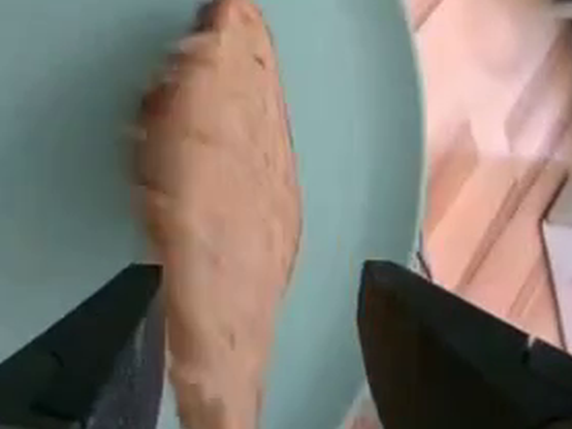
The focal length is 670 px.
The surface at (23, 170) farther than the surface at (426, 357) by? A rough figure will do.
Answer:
6 centimeters.
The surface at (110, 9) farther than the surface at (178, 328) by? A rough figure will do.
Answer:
2 centimeters.
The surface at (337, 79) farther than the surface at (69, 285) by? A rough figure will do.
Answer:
5 centimeters.
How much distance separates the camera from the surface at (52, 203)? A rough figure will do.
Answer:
15 centimeters.
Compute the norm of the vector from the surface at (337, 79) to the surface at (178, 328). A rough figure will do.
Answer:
11 centimeters.
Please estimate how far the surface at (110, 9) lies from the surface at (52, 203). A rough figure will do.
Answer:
5 centimeters.
